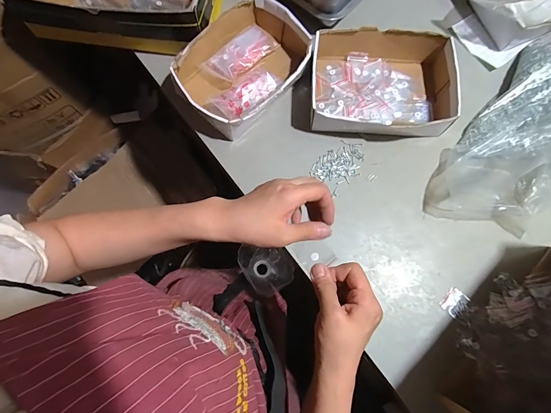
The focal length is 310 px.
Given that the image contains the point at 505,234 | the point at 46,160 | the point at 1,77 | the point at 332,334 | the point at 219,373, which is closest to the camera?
the point at 219,373

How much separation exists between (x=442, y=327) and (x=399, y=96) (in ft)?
1.320

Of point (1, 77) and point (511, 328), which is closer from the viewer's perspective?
point (511, 328)

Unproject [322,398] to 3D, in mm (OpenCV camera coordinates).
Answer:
(49, 203, 329)

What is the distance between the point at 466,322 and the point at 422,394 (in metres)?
0.127

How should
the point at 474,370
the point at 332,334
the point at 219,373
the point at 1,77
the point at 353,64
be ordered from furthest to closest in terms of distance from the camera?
the point at 1,77, the point at 353,64, the point at 474,370, the point at 332,334, the point at 219,373

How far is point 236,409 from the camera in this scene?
28.0 cm

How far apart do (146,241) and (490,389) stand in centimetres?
51.3

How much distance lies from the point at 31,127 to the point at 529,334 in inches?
47.24

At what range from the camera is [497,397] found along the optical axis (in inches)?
17.26

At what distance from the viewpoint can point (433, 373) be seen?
0.467 m

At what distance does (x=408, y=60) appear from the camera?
1.956 ft

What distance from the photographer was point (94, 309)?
24.3cm

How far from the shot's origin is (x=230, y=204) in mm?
367

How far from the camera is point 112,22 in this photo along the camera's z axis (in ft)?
1.755

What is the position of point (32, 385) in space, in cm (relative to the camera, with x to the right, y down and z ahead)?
(-13.8, 10.2, 17.7)

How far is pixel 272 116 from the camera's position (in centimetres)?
56.8

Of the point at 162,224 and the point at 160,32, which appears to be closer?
the point at 162,224

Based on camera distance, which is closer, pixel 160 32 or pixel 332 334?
pixel 332 334

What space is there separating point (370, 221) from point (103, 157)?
0.939m

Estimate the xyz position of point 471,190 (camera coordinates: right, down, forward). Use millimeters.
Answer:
(335, -28, 535)

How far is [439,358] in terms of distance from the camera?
47.4cm

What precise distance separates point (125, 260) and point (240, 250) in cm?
20.2
